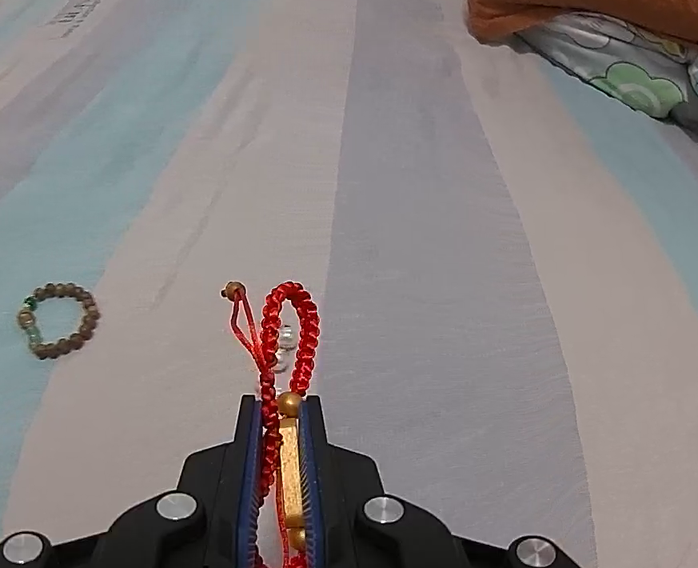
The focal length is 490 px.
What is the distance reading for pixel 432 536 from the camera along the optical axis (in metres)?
0.068

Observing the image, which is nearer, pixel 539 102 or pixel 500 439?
pixel 500 439

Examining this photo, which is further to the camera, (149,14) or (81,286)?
(149,14)

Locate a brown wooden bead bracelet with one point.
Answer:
(58, 323)

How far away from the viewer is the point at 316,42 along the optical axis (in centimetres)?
61.5

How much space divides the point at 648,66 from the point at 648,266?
1.360 ft

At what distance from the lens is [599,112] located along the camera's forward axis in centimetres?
56.9

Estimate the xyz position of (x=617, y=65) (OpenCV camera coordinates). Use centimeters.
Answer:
(40.2, -31.5, 59.4)

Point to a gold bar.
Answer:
(293, 475)

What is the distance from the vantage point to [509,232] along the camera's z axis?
14.24 inches

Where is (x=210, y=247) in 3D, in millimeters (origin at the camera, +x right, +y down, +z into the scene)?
(-93, -25, 326)

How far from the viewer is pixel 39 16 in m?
0.712

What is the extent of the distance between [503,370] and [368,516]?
220 millimetres

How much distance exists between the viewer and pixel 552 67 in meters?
0.653

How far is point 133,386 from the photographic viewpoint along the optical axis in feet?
0.803

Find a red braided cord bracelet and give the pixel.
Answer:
(289,347)

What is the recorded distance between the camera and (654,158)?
497 millimetres

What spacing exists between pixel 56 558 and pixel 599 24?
77.8 centimetres

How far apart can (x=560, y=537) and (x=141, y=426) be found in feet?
0.728

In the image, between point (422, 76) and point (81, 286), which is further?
point (422, 76)
